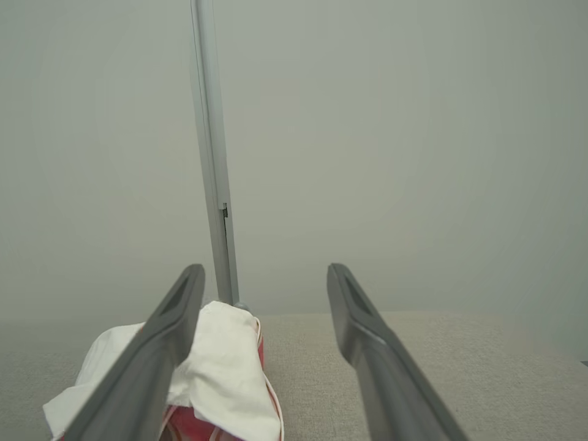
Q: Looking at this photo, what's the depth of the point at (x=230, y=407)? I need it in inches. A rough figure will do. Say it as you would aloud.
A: Eight inches.
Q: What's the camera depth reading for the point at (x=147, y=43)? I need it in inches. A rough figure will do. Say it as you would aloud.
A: Twenty-five inches.
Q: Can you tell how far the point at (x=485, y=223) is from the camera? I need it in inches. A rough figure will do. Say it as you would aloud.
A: Twenty-eight inches.
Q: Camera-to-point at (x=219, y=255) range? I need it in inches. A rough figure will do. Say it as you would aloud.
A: Twenty-nine inches.
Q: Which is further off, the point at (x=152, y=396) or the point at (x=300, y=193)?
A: The point at (x=300, y=193).
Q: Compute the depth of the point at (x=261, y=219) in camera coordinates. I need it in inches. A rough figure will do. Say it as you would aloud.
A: Twenty-eight inches.
